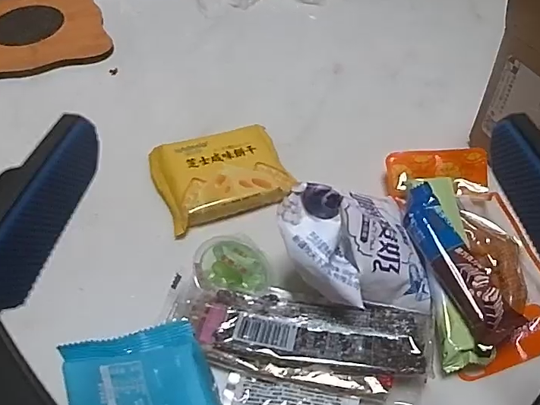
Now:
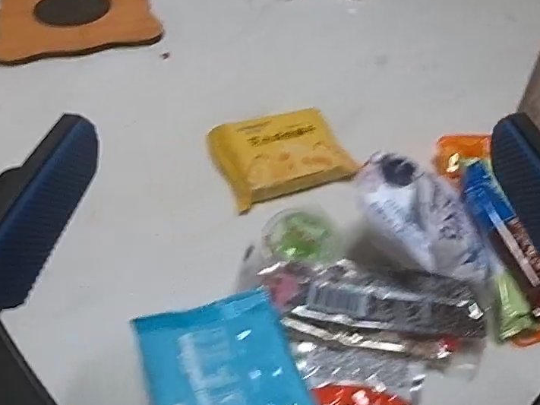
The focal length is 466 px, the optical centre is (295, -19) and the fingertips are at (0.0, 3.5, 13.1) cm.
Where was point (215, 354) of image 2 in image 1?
[131, 386]
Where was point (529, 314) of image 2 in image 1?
[475, 348]
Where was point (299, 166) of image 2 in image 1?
[237, 189]
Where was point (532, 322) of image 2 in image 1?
[478, 357]
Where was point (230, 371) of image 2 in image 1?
[146, 404]
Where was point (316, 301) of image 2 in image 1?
[243, 332]
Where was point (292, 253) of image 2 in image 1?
[222, 281]
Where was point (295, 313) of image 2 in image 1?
[221, 345]
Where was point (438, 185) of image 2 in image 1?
[376, 211]
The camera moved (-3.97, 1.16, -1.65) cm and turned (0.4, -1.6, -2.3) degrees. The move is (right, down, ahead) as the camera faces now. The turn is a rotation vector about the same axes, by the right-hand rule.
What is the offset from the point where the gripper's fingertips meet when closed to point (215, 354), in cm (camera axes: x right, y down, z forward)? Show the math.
Same point in image 1: (131, 386)
Lens distortion: too large to triangulate
Estimated depth ≈ 15.4 cm
Right of the camera ≈ -3.5 cm
Down from the camera ≈ 16.4 cm
From the fingertips = (right, down, depth) - fingertips = (-3.5, 16.4, 15.4) - (0.0, 3.5, 13.1) = (-3.5, 12.9, 2.3) cm
Between the fingers? no
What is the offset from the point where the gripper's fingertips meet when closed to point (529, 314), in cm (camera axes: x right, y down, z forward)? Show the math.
Same point in image 1: (475, 348)
Lens distortion: too large to triangulate
Estimated depth ≈ 18.8 cm
Right of the camera ≈ 13.2 cm
Down from the camera ≈ 18.8 cm
From the fingertips = (right, down, depth) - fingertips = (13.2, 18.8, 18.8) - (0.0, 3.5, 13.1) = (13.2, 15.3, 5.7) cm
Between the fingers? no
